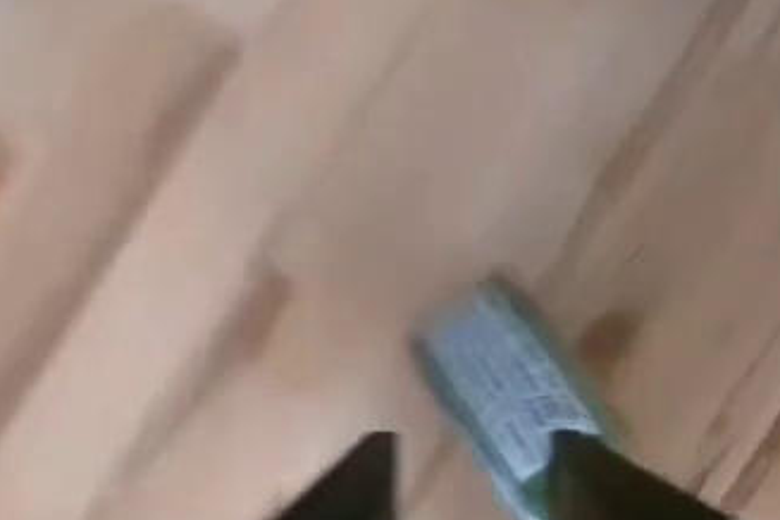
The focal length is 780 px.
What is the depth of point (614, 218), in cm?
26.7
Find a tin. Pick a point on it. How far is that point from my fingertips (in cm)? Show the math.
Where the fingertips would meet: pixel (487, 462), depth ≈ 10.9 cm
Tin: pixel (504, 406), depth ≈ 25.7 cm
Forward = object depth − fingertip depth = 25.7 − 10.9 = 14.8 cm
Right of the fingertips ≈ 2.0 cm
Down from the fingertips ≈ 0.7 cm
Straight-line distance = √(forward² + right² + down²) = √(14.8² + 2.0² + 0.7²) = 15.0 cm
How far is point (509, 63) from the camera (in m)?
0.264
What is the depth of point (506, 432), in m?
0.257
